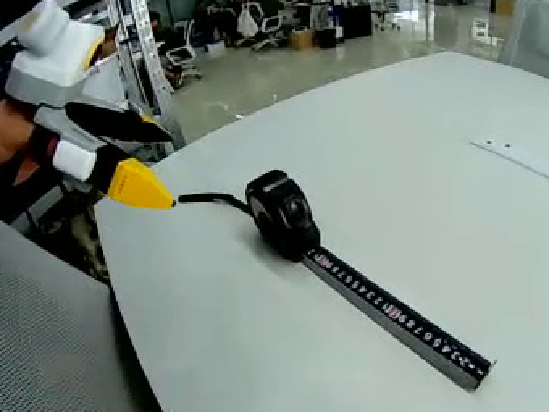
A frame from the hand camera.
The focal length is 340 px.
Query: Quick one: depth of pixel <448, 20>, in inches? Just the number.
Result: 182.6
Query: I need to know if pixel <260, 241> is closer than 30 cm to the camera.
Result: No.
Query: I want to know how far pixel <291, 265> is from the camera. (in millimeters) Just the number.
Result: 373
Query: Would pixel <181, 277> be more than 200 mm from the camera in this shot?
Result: Yes.
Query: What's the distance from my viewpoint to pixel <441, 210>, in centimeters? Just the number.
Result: 38.5
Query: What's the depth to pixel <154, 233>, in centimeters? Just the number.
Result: 49.5
